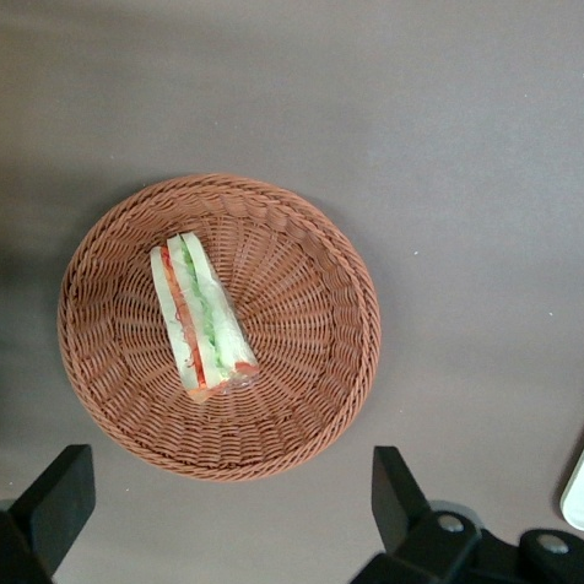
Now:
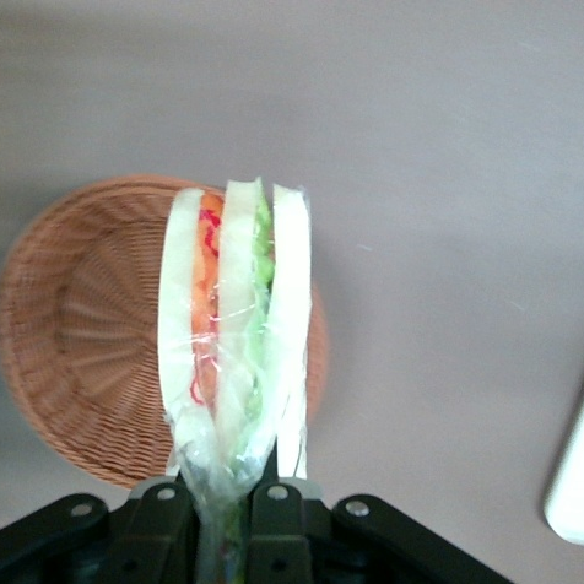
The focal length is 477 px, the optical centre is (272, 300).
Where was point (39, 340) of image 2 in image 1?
[97, 328]
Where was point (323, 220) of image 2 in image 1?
[379, 225]
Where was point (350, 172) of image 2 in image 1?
[408, 181]
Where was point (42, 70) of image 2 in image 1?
[116, 64]
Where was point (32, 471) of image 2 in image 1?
hidden
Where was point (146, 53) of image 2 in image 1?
[222, 55]
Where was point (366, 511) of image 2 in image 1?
on the gripper
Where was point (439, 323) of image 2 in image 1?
[479, 326]
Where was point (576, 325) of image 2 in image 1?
out of view
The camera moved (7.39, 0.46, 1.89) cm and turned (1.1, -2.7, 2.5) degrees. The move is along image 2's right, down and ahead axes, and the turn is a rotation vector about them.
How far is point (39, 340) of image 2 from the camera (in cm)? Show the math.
Match in image 1: (97, 328)
Lens distortion: small
Without the rotation = (97, 328) rotated by (-1.1, 2.7, -2.5) degrees = (123, 344)
Parallax in x = 123 − 39 = 84 px
Pixels from centre = 123 − 272 = -149 px
Depth = (focal length × move right − pixels from centre × move ahead) / parallax = (477 × 7.39 − (-149) × 1.89) / 84 = (3525.03 − (-281.61)) / 84 = 3806.64 / 84 = 45.3 cm
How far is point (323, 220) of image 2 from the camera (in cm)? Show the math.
Match in image 1: (379, 225)
Lens distortion: small
Without the rotation = (379, 225) rotated by (-1.1, 2.7, -2.5) degrees = (399, 228)
Parallax in x = 399 − 323 = 76 px
Pixels from centre = 399 − 272 = 127 px
Depth = (focal length × move right − pixels from centre × move ahead) / parallax = (477 × 7.39 − 127 × 1.89) / 76 = (3525.03 − 240.03) / 76 = 3285 / 76 = 43.2 cm
